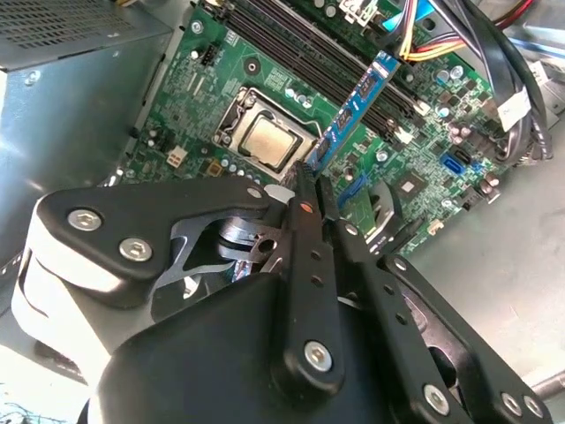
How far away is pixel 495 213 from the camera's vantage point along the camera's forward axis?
249 mm

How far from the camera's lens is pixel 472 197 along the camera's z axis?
0.862ft

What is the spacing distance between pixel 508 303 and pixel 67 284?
0.751ft

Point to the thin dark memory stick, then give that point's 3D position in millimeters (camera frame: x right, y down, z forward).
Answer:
(328, 146), at (23, -30, 167)

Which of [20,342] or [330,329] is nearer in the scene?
[330,329]

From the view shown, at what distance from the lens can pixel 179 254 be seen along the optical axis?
98 millimetres

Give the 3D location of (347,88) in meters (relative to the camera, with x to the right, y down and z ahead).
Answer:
(0.045, -0.081, 0.236)

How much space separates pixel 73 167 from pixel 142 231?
0.548ft

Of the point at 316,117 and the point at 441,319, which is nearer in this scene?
the point at 441,319

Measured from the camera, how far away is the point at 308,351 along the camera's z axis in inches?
2.61

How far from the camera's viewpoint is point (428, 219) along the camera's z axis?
0.29m

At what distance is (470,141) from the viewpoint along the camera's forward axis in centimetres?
23.5

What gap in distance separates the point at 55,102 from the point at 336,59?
0.16 meters

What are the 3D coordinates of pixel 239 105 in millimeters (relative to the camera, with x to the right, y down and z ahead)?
(-30, -75, 252)

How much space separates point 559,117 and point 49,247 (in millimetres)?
297

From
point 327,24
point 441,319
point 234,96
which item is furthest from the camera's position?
point 234,96

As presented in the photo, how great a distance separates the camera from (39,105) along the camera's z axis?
0.465ft

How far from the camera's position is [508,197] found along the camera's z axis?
0.24 m

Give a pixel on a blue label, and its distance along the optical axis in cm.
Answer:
(370,88), 15.7 cm
